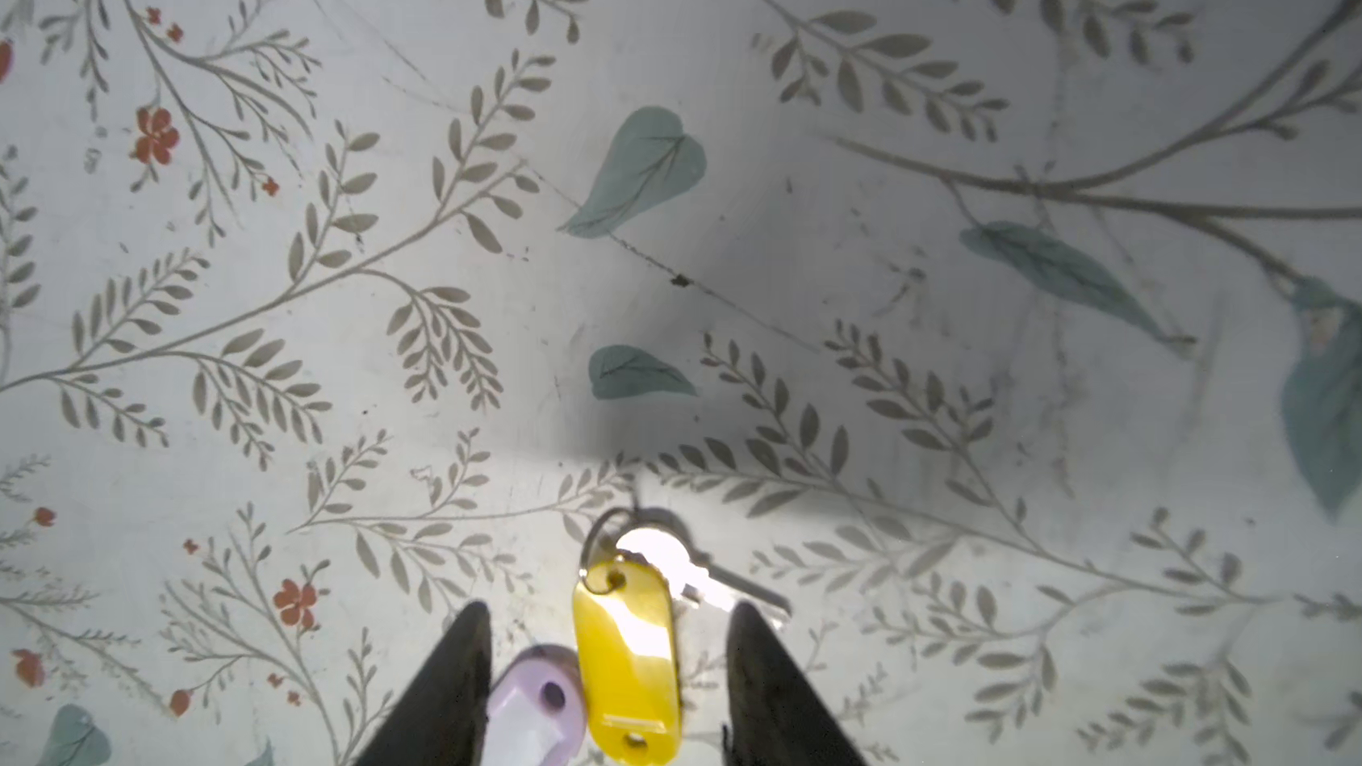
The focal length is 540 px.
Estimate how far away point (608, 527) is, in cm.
12.2
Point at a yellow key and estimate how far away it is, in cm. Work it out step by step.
Position in the image: (624, 637)
Endpoints: (580, 669), (675, 661)
Span in pixels = sqrt((675 - 580)^2 + (669 - 661)^2) = 95 px
Physical span: about 2.2 cm
Distance from the camera = focal length * physical span / span in pixels = 540 * 2.2 / 95 = 12.5 cm
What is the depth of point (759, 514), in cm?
11.6
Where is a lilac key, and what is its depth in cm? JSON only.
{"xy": [533, 738], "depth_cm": 12.6}
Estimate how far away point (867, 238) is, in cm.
10.6
